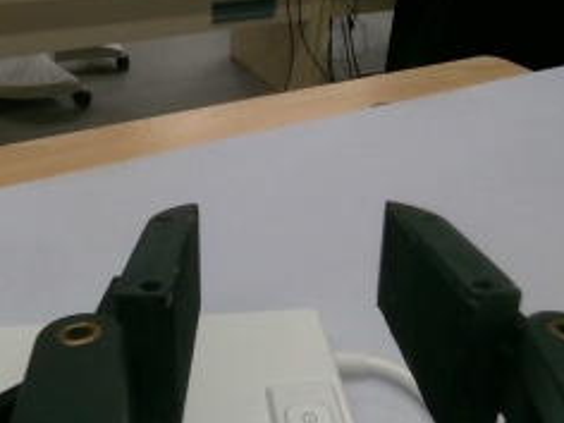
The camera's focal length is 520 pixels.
Which one is closer up, the surface at [235, 362] or the surface at [495, 51]?
Answer:
the surface at [235, 362]
Find the real distance, not the image one, between the surface at [328, 22] and the strip at [233, 407]. (in centimetres)
Answer:
approximately 164.5 cm
From this vantage point, how far off is the strip at [233, 407] (centimetres)?
Answer:
approximately 20.8 cm
Quick one: depth of the surface at [5, 335] (centimetres)?
Answer:
approximately 22.1 cm
The surface at [428, 283] or the surface at [302, 32]: which one is nearer the camera?
Answer:
the surface at [428, 283]
Depth reading at the surface at [130, 223] (centimetres)?
Answer:
approximately 33.1 cm
